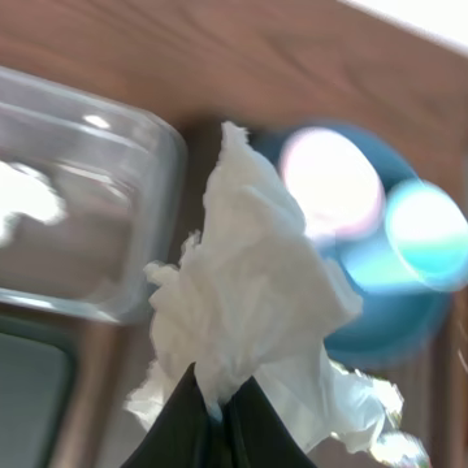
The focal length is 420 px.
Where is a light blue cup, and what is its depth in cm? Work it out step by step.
Location: (414, 258)
Edge pixels: (383, 223), (458, 287)
Size in pixels = √((458 - 383)² + (287 - 223)²) = 99 px
Actual size ≈ 7.5 cm
Distance = focal length × actual size / size in pixels = 420 × 7.5 / 99 = 31.8 cm
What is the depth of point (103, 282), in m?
0.326
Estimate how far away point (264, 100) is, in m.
0.427
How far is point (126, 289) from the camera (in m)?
0.329
